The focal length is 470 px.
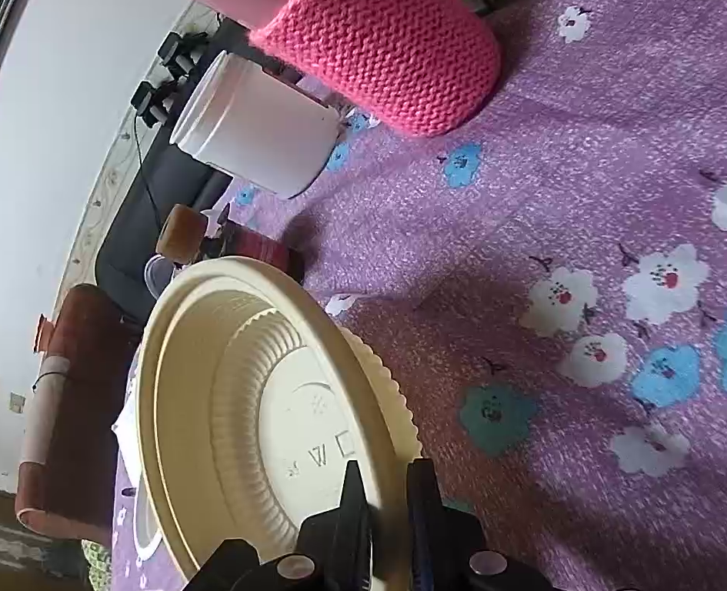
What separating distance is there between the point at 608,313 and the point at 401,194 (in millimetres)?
135

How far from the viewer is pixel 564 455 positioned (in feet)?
0.39

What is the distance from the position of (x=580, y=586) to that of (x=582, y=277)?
0.300ft

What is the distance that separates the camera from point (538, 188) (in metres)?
0.16

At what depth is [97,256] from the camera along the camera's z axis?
5.397 feet

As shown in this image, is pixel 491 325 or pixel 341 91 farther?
pixel 341 91

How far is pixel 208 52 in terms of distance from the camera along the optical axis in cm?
121.6

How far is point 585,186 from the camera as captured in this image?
5.81 inches

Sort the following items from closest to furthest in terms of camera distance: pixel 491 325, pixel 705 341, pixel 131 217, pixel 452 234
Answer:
pixel 705 341 < pixel 491 325 < pixel 452 234 < pixel 131 217

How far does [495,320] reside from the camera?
0.16 metres

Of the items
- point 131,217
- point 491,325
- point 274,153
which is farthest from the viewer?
point 131,217

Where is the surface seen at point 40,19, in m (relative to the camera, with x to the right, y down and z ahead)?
(-1.040, -0.928, 1.072)

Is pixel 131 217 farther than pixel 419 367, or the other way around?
pixel 131 217

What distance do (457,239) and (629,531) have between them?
12.7 cm

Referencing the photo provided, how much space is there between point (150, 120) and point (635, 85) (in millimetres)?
1491

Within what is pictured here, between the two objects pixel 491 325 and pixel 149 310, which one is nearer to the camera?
pixel 491 325

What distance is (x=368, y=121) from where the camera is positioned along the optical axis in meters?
0.30

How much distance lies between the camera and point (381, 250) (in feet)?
0.76

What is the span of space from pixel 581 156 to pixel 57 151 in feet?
5.81

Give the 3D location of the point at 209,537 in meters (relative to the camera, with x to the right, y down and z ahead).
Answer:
(-0.067, 0.101, 0.176)

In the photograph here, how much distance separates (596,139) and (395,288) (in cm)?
10.6

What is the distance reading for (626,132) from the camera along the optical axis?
0.451 feet

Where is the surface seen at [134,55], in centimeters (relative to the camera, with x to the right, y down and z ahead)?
(-73.8, -79.6, 126.5)
